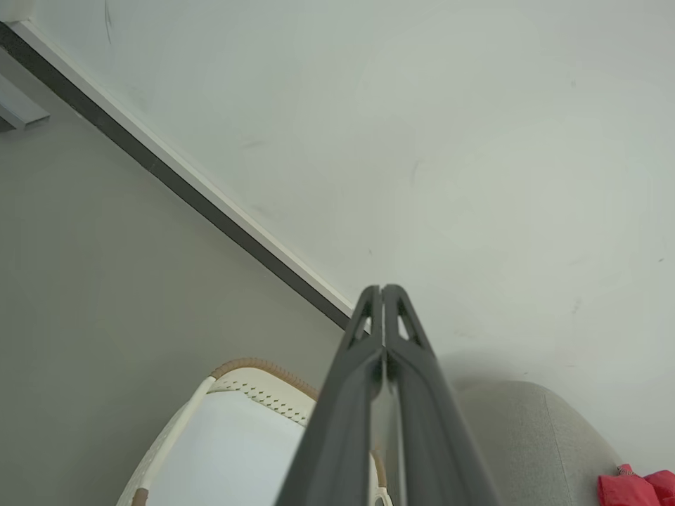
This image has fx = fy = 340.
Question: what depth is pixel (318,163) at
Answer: Close to 58.3 cm.

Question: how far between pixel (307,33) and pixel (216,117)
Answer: Just about 20.0 cm.

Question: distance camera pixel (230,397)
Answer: Somewhere near 46.0 cm.

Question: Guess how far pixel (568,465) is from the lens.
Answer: Estimated at 47.6 cm.

